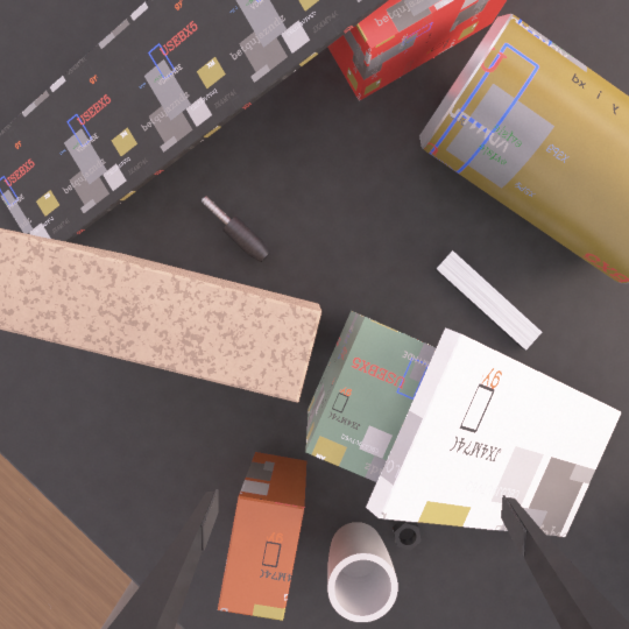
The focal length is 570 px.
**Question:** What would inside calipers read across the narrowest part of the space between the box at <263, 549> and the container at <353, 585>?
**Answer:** 1.8 centimeters

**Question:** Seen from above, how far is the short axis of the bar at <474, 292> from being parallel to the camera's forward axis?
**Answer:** 42°

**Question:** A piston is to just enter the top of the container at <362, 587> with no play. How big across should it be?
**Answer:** 2.6 centimeters

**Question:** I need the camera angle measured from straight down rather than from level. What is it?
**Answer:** 2°

